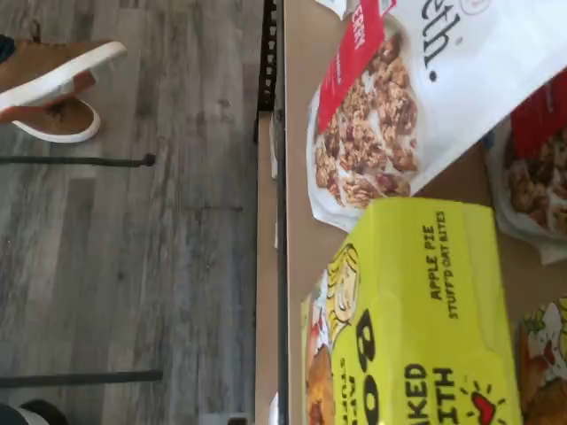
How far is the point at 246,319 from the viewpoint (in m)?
1.05

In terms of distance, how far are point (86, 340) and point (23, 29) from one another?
804mm

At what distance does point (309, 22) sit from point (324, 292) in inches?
10.28

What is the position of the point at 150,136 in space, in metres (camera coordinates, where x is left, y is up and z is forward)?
(0.318, 0.193, 1.208)

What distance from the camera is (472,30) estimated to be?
215 millimetres

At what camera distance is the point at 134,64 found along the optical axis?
1293 mm

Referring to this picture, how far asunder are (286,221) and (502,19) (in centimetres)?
20.2

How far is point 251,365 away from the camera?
101.5 cm

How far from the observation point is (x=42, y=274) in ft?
3.46

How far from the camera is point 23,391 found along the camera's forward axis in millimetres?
959

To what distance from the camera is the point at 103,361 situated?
39.08 inches

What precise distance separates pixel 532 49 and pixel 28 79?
1072 mm

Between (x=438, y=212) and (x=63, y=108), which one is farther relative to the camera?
(x=63, y=108)

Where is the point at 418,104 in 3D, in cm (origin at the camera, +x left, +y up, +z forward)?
(-5.8, 5.4, 24.4)

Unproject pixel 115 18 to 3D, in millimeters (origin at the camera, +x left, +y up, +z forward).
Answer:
(441, 512, 1351)

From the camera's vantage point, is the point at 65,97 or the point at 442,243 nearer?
the point at 442,243

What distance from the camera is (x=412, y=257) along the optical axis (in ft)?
0.62

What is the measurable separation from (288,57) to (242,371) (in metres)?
0.72

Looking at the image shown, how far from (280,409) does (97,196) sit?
0.90m

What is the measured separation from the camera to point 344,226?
35.3 centimetres

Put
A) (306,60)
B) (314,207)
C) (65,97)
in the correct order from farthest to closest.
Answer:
(65,97) > (306,60) > (314,207)

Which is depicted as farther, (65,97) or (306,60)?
(65,97)

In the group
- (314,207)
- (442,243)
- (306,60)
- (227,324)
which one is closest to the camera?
(442,243)
